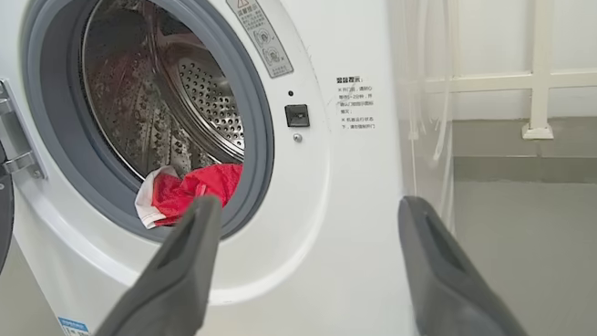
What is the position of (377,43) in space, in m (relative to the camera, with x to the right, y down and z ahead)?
(0.060, -0.093, 0.330)

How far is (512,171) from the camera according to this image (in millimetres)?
1045

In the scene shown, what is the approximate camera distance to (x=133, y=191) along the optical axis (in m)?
0.596

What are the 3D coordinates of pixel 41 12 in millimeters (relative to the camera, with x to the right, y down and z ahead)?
(-270, -163, 452)

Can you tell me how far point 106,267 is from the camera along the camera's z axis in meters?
0.596

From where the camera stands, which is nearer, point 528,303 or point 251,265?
point 251,265

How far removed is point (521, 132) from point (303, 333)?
0.842 meters

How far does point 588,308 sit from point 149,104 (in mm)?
788

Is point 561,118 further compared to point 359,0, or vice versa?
point 561,118

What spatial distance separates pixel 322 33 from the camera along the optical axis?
341 mm

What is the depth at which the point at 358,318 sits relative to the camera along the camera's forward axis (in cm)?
46.0

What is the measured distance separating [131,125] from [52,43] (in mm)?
234

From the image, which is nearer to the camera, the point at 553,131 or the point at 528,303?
the point at 528,303

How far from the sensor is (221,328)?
0.553 m

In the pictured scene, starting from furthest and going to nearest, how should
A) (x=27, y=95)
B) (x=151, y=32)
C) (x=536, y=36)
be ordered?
(x=536, y=36)
(x=151, y=32)
(x=27, y=95)

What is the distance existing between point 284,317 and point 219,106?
41.1 centimetres

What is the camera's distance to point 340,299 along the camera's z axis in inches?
18.02

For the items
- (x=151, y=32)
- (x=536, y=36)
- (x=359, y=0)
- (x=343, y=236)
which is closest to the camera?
(x=359, y=0)

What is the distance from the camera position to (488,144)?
107.4cm

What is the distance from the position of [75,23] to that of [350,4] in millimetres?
333

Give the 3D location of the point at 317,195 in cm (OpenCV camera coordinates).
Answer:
(1.8, 2.6, 42.9)

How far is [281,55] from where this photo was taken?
37.9cm

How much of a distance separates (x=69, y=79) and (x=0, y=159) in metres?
0.127
